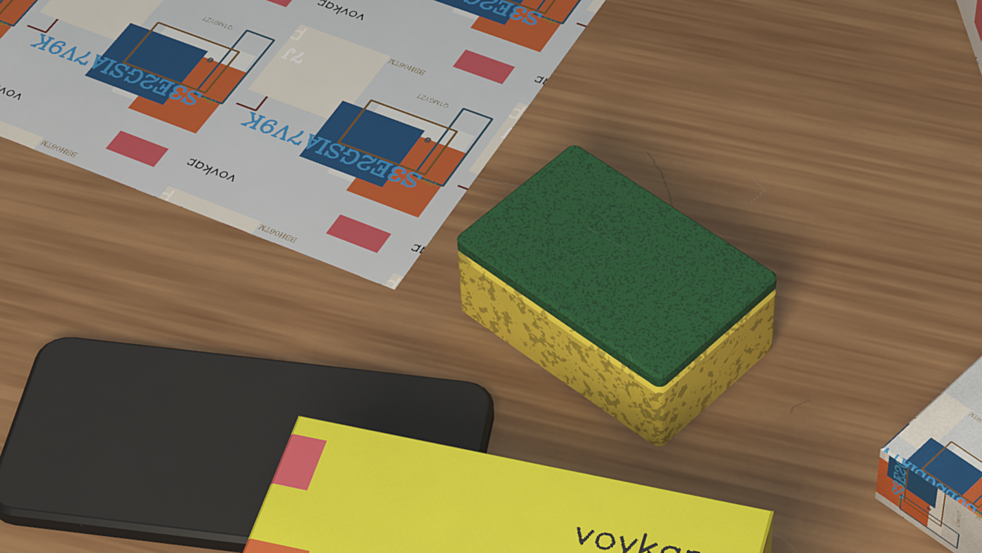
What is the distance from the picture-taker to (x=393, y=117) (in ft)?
3.274

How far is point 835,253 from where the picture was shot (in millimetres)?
950

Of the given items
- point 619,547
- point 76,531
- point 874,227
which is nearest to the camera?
point 619,547

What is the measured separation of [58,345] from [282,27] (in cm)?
16.5

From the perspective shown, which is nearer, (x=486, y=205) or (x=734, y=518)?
(x=734, y=518)

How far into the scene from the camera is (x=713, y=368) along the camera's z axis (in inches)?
35.26

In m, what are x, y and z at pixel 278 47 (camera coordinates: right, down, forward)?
(-0.075, -0.081, 1.023)

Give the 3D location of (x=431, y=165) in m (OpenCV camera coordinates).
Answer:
(-0.020, -0.038, 0.982)

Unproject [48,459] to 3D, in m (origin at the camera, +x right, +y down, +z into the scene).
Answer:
(-0.137, 0.057, 0.894)

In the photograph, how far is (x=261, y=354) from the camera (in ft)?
3.051

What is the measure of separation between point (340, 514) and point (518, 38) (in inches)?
10.87

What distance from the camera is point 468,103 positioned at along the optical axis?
1.001 metres

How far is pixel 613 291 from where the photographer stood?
894 mm

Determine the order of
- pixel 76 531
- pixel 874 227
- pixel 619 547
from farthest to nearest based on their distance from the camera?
pixel 874 227, pixel 76 531, pixel 619 547

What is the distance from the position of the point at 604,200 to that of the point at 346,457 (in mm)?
155

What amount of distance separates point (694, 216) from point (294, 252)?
134 mm

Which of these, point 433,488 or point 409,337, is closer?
point 433,488

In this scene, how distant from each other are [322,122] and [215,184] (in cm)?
4.5

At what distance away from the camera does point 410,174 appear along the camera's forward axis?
3.214 feet

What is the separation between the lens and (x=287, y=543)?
789 mm

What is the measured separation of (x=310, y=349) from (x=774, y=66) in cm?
20.0

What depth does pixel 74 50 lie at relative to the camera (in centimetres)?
102.5
